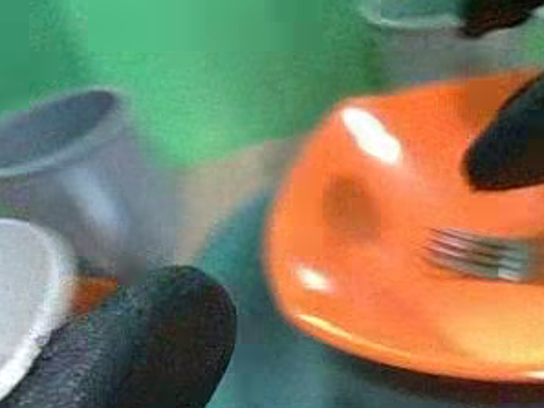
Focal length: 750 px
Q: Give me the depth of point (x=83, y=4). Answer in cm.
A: 42.3cm.
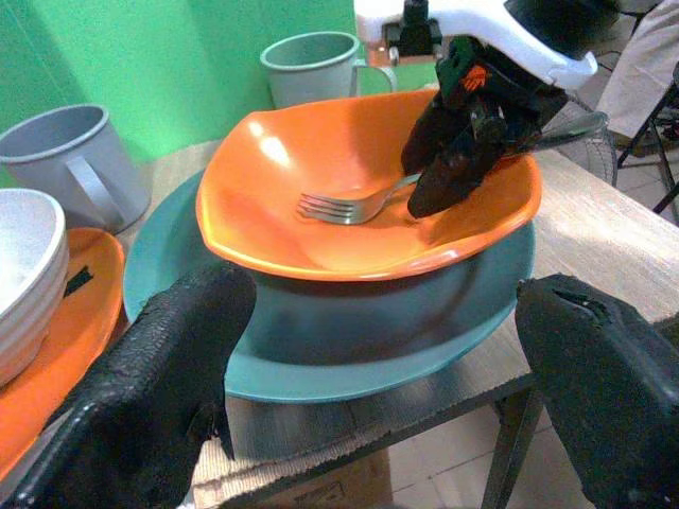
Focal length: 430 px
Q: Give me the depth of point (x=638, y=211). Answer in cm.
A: 27.3cm.
